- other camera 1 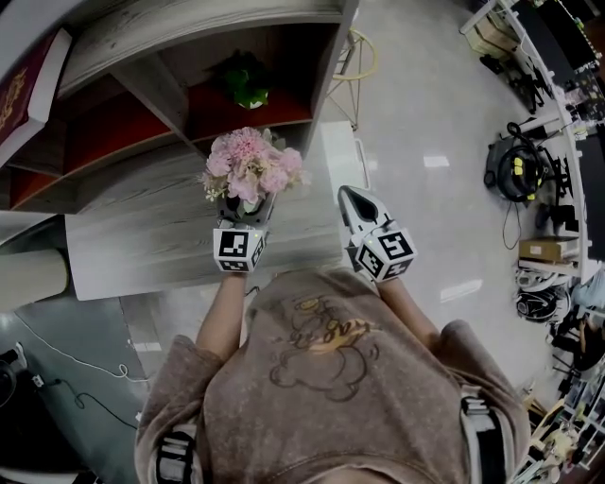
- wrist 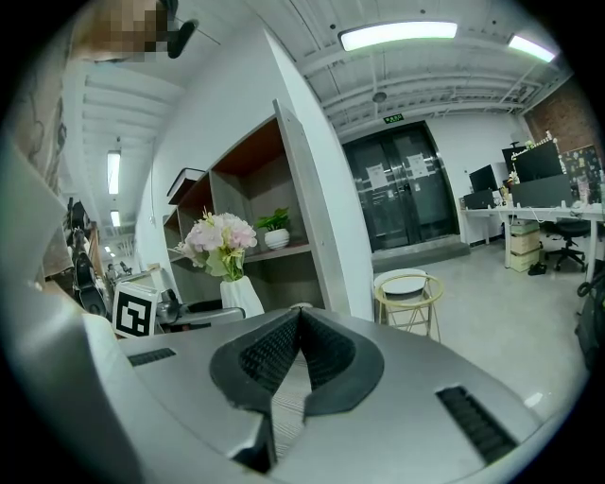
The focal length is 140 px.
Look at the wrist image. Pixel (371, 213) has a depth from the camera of 270 cm.
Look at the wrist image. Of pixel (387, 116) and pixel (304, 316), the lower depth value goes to pixel (304, 316).
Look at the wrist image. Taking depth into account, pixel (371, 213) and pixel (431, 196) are 126 cm apart.
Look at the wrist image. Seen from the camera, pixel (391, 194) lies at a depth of 246 cm.
